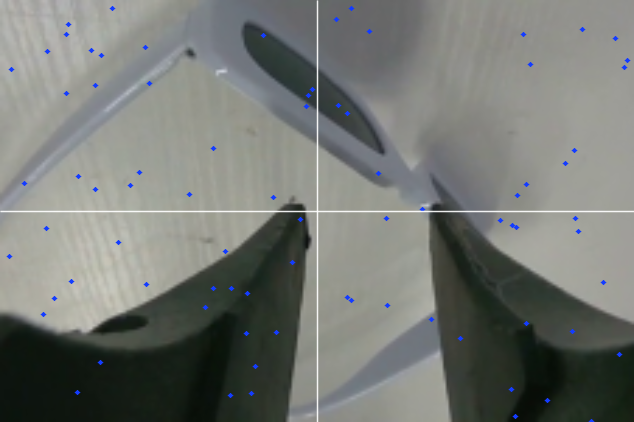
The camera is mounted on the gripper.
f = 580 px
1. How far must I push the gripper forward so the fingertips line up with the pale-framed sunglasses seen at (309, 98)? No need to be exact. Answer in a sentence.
The axial distance from the jaws to the pale-framed sunglasses seen at (309, 98) is 2 centimeters.
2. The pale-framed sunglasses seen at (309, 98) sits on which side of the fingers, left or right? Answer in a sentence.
The side of the gripper that the pale-framed sunglasses seen at (309, 98) is on is the left.
